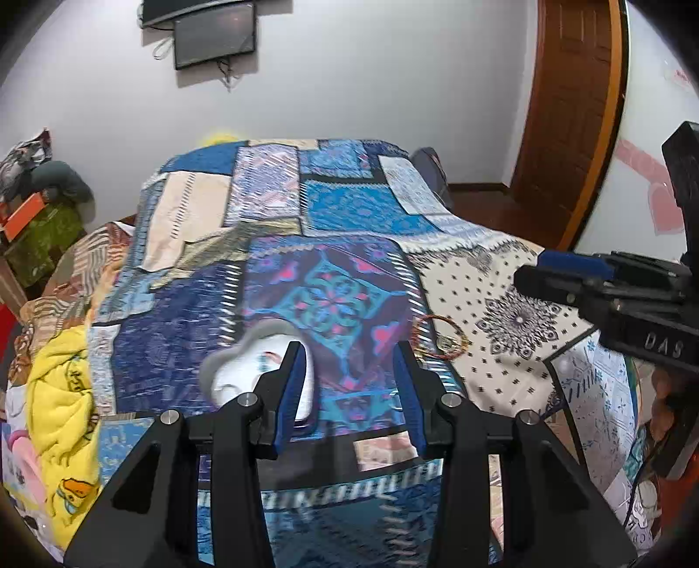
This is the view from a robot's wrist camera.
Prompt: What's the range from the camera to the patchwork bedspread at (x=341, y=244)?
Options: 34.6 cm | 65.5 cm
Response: 34.6 cm

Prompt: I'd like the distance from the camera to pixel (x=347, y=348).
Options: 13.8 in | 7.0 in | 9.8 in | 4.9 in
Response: 9.8 in

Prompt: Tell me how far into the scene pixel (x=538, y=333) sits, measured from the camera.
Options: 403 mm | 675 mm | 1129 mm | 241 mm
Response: 241 mm

